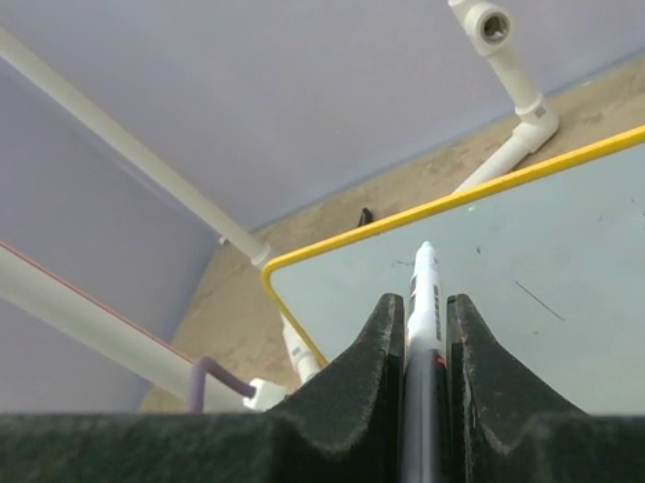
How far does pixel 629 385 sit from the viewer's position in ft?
0.98

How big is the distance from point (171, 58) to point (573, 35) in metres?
0.53

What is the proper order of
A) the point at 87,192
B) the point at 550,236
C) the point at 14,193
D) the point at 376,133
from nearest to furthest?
the point at 550,236 < the point at 376,133 < the point at 14,193 < the point at 87,192

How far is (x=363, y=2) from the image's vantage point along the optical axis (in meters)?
0.70

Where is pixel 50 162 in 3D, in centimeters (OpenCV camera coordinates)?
(-39.8, -11.9, 98.0)

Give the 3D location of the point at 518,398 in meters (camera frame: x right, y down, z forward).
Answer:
(0.031, 0.025, 0.090)

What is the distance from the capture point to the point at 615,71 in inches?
24.07

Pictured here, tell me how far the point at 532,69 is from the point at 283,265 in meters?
0.46

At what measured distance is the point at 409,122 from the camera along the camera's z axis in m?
0.81

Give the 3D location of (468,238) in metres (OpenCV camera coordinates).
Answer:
(0.075, -0.002, 0.300)

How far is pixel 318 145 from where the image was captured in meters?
0.89

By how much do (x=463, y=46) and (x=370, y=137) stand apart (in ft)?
0.66

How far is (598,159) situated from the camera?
248mm

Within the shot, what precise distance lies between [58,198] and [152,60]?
262 mm

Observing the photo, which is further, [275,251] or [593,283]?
[275,251]

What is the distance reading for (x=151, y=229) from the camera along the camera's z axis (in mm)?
1061

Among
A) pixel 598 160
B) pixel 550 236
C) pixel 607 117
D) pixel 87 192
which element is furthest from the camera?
pixel 87 192

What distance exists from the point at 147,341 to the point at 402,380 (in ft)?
1.08

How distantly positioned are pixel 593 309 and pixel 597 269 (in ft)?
0.08

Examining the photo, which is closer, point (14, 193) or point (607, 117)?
point (607, 117)

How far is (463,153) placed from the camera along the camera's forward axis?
0.73 metres

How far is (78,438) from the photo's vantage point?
37 mm

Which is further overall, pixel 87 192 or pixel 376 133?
pixel 87 192
